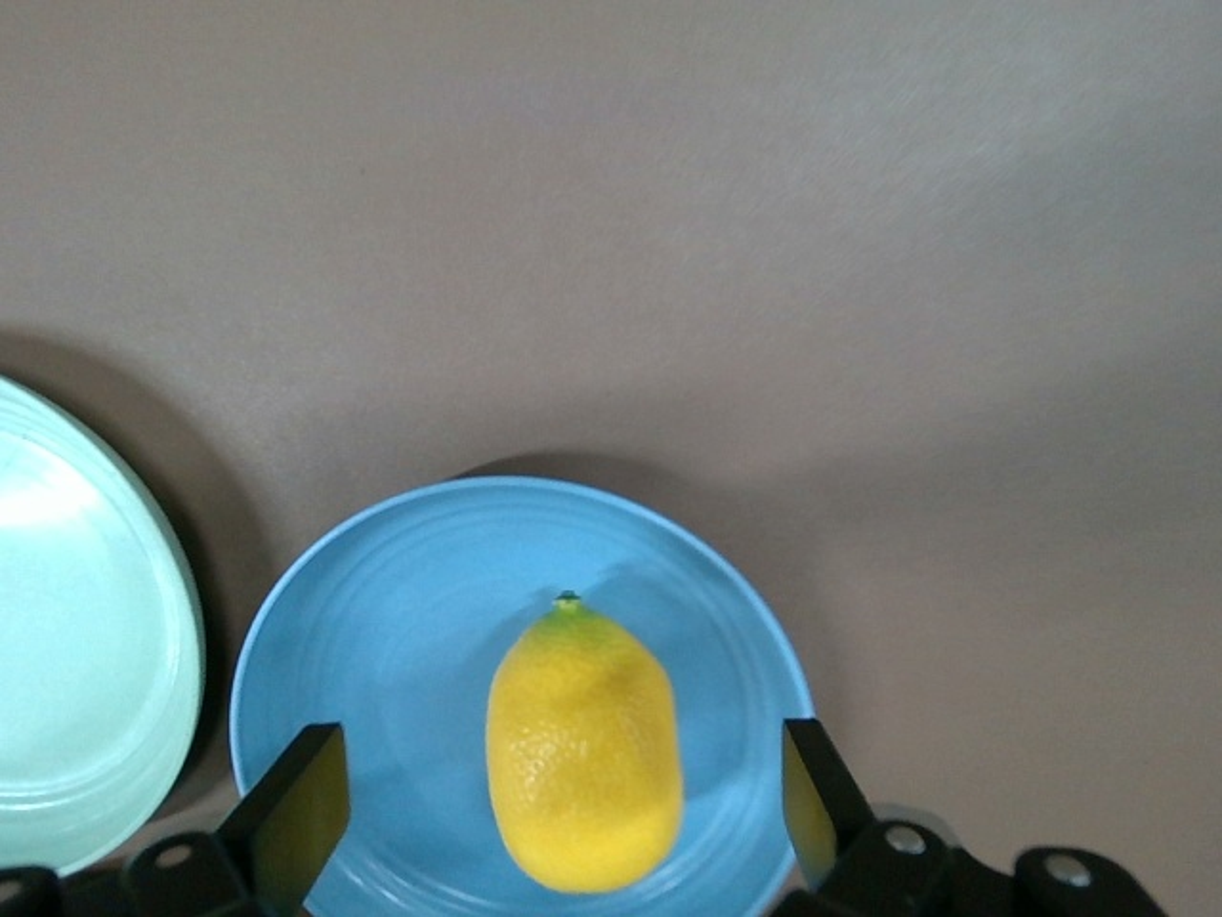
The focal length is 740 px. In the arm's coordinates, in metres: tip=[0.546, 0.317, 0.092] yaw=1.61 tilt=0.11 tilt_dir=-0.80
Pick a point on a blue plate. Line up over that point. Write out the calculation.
Blue plate: at (382, 631)
Where the gripper would land: (592, 626)
Error right in the image ≈ -0.074 m
Error up in the image ≈ -0.013 m
Image right, in the arm's axes = (cos(yaw), sin(yaw)) = (cos(1.61), sin(1.61)) = (-0.039, 0.999)
Image up, in the arm's axes = (-sin(yaw), cos(yaw)) = (-0.999, -0.039)
Move = error right * image right + error up * image up = -0.074 * (-0.039, 0.999) + (-0.013) * (-0.999, -0.039) = (0.016, -0.073) m
Target = tip + move = (0.546, 0.317) + (0.016, -0.073) = (0.562, 0.244) m
Length of the move = sqrt(0.016^2 + (-0.073)^2) = 0.075 m
Lined up before moving (within 0.02 m)? 0.075 >= 0.02, so no
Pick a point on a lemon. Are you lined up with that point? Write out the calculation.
Lemon: at (583, 765)
Where the gripper would land: (592, 626)
Error right in the image ≈ -0.001 m
Error up in the image ≈ -0.029 m
Image right, in the arm's axes = (cos(yaw), sin(yaw)) = (cos(1.61), sin(1.61)) = (-0.039, 0.999)
Image up, in the arm's axes = (-sin(yaw), cos(yaw)) = (-0.999, -0.039)
Move = error right * image right + error up * image up = -0.001 * (-0.039, 0.999) + (-0.029) * (-0.999, -0.039) = (0.029, 0.000) m
Target = tip + move = (0.546, 0.317) + (0.029, 0.000) = (0.575, 0.317) m
Length of the move = sqrt(0.029^2 + 0.000^2) = 0.029 m
Lined up (within 0.02 m)? 0.029 >= 0.02, so no
